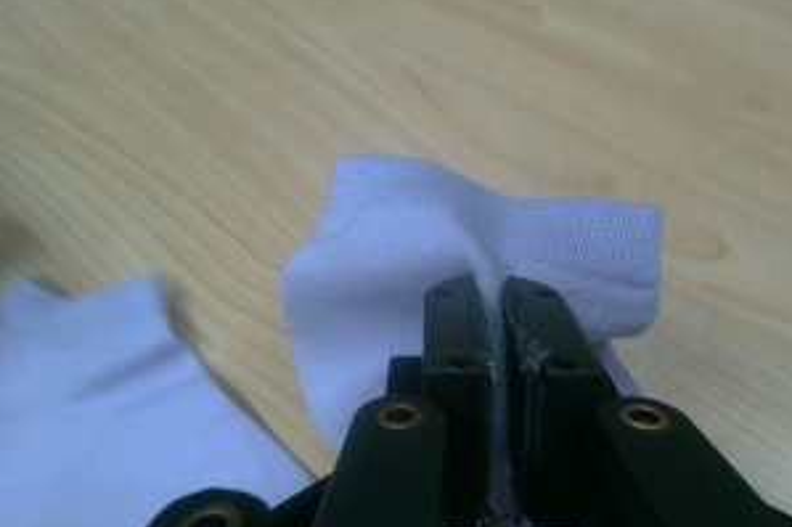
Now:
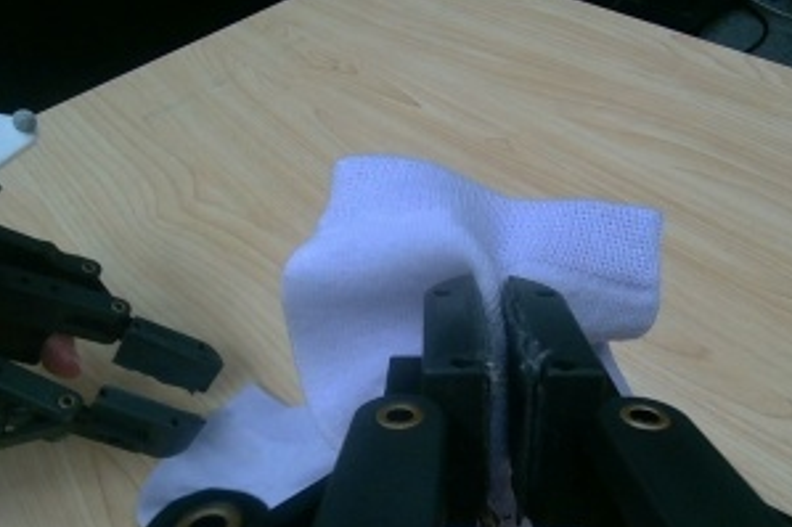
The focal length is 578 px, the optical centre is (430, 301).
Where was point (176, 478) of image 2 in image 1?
out of view
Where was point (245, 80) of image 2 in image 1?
out of view
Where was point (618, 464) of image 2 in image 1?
on the gripper
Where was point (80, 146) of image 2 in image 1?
out of view
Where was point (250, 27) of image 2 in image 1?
out of view
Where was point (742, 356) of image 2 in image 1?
[653, 184]
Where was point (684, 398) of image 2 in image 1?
hidden
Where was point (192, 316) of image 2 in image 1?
out of view
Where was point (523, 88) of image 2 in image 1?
out of view
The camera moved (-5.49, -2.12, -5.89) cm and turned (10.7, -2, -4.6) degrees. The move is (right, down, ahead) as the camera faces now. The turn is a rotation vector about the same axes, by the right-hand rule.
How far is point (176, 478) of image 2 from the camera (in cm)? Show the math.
Same point in image 1: out of view, so can't triangulate
Estimated depth ~ 24.1 cm
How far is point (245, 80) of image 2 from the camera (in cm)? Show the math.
Same point in image 1: out of view, so can't triangulate
Estimated depth ~ 45.4 cm
